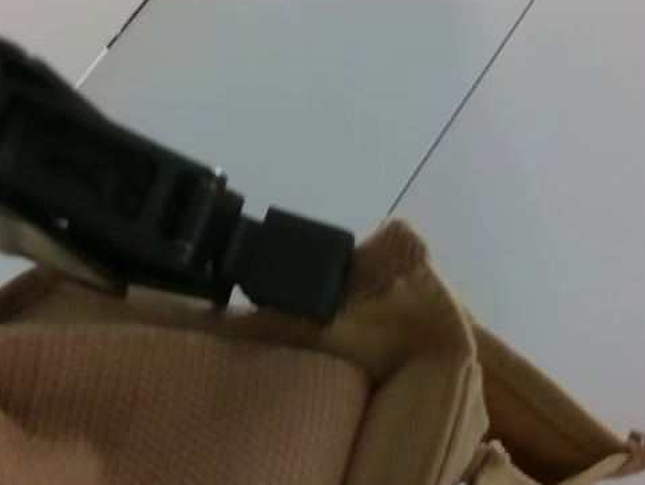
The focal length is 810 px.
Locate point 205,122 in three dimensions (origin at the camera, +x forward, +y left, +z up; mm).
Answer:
(706, 102, 104)

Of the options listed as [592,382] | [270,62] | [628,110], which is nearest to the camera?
[592,382]

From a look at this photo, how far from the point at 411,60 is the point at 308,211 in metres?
0.160

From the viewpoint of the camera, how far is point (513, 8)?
0.680m

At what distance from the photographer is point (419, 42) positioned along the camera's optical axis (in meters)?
0.687

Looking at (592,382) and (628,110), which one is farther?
(628,110)

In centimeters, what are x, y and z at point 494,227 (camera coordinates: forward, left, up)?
(58.3, -12.3, 1.1)

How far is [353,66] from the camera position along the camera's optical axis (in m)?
0.692

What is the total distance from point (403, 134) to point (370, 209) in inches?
2.83

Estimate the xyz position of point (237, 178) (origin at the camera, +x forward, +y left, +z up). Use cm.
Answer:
(66.4, 7.0, 5.2)

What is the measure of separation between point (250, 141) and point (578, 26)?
27.8cm

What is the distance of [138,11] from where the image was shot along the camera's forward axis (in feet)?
2.667

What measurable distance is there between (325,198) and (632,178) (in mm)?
221

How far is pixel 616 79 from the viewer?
621mm

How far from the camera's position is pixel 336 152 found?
0.651 m

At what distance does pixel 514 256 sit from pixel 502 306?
39mm

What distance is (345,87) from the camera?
0.682 metres

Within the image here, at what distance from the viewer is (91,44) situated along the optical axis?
791 millimetres

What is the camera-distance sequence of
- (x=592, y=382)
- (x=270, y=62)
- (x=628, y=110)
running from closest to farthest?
1. (x=592, y=382)
2. (x=628, y=110)
3. (x=270, y=62)

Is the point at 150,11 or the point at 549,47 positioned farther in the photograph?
the point at 150,11

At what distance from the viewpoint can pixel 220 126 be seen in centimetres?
69.9

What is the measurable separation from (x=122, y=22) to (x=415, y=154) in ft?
1.177

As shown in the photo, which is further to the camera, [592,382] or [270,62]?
[270,62]
